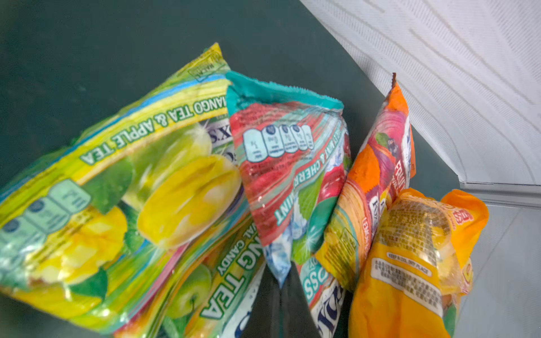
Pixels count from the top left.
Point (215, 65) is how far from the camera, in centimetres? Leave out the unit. 10.2
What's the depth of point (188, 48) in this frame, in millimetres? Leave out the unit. 120
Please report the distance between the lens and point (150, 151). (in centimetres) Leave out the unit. 8.6
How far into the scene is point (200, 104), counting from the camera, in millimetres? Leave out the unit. 94
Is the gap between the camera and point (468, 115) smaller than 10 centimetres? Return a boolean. False
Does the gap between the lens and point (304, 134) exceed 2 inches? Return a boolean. True
